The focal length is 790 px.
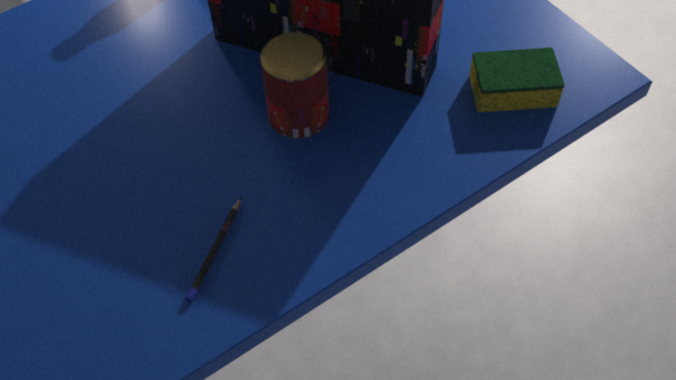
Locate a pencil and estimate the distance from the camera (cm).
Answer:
(212, 253), 85.2 cm

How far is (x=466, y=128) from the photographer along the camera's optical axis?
3.134ft

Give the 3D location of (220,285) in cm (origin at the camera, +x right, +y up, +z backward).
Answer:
(-12.5, -10.2, -83.9)

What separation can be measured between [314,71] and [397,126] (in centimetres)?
14.4

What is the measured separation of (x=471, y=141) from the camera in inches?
37.13

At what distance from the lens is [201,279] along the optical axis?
0.836 metres

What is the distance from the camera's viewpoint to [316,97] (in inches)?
35.41

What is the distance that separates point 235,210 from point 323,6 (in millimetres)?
260

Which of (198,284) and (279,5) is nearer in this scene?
(198,284)

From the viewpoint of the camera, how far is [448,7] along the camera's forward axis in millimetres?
1077

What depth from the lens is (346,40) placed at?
95.5cm

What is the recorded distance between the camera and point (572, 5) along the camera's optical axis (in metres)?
2.022

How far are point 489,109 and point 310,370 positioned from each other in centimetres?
71.1

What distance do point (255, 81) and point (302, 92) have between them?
0.144 metres

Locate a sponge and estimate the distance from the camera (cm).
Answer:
(516, 79), 94.5 cm

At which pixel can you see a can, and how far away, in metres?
(295,84), 0.868 metres

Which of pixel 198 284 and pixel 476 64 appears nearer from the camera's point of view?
pixel 198 284

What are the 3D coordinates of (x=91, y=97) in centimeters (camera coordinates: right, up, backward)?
(-31.1, 11.7, -99.5)

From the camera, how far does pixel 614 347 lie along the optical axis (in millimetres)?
1488

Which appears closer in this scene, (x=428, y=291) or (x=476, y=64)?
(x=476, y=64)
